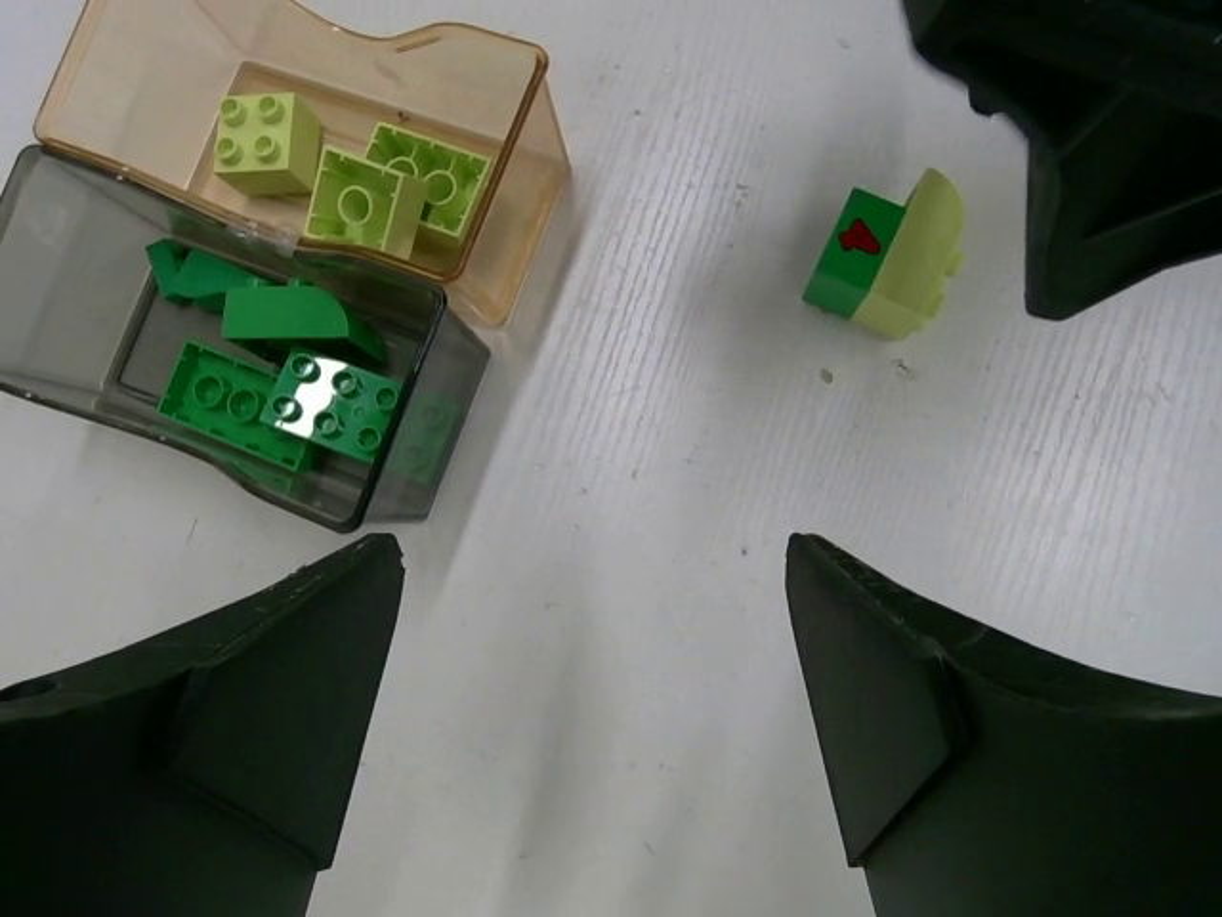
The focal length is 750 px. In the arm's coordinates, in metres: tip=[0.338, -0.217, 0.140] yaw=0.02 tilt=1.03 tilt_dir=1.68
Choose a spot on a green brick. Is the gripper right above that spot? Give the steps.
Green brick: at (842, 277)
Spot straight below the gripper: (651, 560)
Error right in the image ≈ 0.067 m
Error up in the image ≈ 0.091 m
Image right, in the arm's axes = (cos(yaw), sin(yaw)) = (cos(0.02), sin(0.02)) = (1.000, 0.020)
Image up, in the arm's axes = (-sin(yaw), cos(yaw)) = (-0.020, 1.000)
Move = error right × image right + error up × image up = 0.067 × (1.000, 0.020) + 0.091 × (-0.020, 1.000) = (0.065, 0.092) m
Target = tip + move = (0.338, -0.217) + (0.065, 0.092) = (0.403, -0.125) m
Distance to move = √(0.065² + 0.092²) = 0.113 m
Lined up (within 0.02 m)? 0.113 ≥ 0.02, so no
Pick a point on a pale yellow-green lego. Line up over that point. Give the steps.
Pale yellow-green lego: at (905, 295)
Spot straight below the gripper: (651, 560)
Error right in the image ≈ 0.087 m
Error up in the image ≈ 0.084 m
Image right, in the arm's axes = (cos(yaw), sin(yaw)) = (cos(0.02), sin(0.02)) = (1.000, 0.020)
Image up, in the arm's axes = (-sin(yaw), cos(yaw)) = (-0.020, 1.000)
Move = error right × image right + error up × image up = 0.087 × (1.000, 0.020) + 0.084 × (-0.020, 1.000) = (0.085, 0.086) m
Target = tip + move = (0.338, -0.217) + (0.085, 0.086) = (0.423, -0.131) m
Distance to move = √(0.085² + 0.086²) = 0.121 m
Lined up to begin with (within 0.02 m)? 0.121 ≥ 0.02, so no
